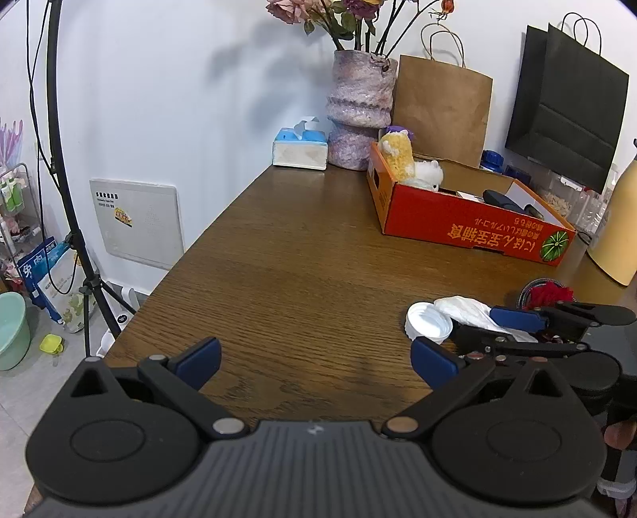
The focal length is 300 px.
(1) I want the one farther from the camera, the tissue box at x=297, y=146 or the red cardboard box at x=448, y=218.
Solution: the tissue box
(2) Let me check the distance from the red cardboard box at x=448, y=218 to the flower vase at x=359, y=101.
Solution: 28.2 centimeters
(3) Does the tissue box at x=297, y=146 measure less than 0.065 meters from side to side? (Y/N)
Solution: N
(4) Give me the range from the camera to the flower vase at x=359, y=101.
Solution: 47.0 centimeters
